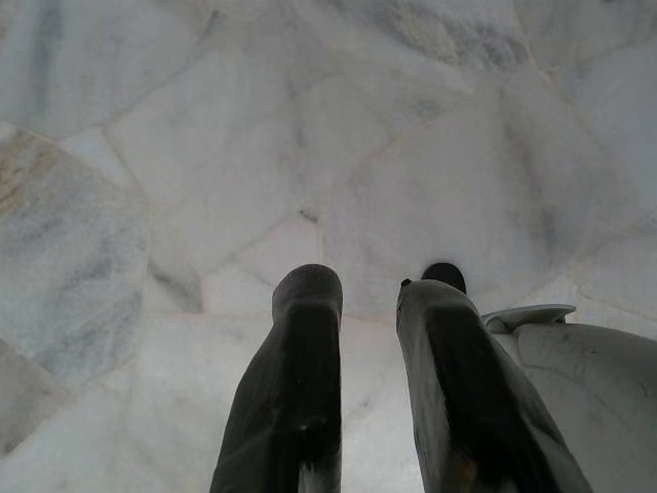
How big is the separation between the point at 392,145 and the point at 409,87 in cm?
9.8

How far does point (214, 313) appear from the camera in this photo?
2.220 feet

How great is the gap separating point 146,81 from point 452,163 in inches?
20.89

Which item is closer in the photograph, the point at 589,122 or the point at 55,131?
the point at 589,122

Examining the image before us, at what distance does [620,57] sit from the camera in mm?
650

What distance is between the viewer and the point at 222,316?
0.675 metres

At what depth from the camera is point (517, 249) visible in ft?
2.100

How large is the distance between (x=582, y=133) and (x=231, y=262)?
59.1 cm

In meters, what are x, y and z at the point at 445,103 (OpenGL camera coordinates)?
(0.179, 0.225, -0.661)

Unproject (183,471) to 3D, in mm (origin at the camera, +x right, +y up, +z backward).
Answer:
(-243, -371, -674)

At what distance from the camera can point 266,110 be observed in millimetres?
683

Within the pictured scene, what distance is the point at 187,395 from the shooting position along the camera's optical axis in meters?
0.677

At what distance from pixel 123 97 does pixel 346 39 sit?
391 mm

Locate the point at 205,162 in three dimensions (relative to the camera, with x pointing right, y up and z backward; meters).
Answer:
(-0.210, 0.136, -0.691)

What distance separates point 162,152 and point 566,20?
69.0 centimetres

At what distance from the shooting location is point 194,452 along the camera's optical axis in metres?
0.673

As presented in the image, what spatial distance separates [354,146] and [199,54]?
12.11 inches

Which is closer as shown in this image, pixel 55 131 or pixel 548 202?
pixel 548 202

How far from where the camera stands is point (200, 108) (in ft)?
2.280

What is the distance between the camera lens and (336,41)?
680 mm
